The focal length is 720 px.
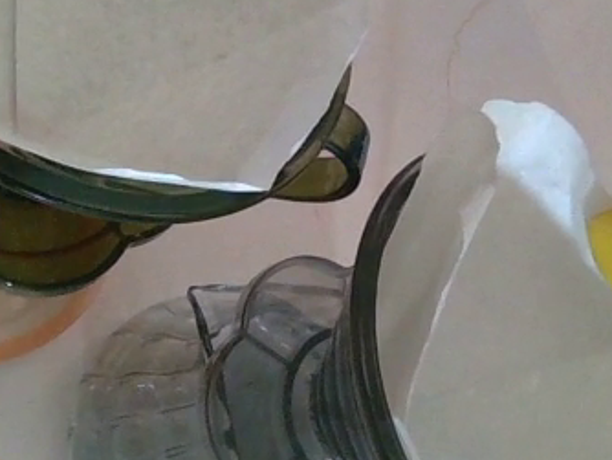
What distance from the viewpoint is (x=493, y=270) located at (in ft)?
0.467

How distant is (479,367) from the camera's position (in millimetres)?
137

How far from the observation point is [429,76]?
44.9 centimetres

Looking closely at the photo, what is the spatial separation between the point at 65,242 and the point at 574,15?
520 millimetres

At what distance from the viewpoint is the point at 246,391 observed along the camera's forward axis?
197 mm

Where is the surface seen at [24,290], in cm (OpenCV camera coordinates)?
(-7.0, 1.5, 18.1)

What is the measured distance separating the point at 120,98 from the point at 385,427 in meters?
0.105

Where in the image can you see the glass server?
(154, 455)

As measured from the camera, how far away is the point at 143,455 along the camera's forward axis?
224 mm

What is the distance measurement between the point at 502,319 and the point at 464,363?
1.4 centimetres

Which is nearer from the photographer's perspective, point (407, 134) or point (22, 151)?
point (22, 151)

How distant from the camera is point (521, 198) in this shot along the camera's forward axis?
0.485ft

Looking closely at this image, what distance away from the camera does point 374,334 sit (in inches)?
5.27

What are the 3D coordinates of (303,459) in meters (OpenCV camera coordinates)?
(-0.001, 0.062, 0.195)

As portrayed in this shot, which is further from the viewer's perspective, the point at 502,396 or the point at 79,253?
the point at 79,253

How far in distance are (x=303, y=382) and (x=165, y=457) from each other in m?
0.051

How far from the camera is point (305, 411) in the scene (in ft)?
0.655
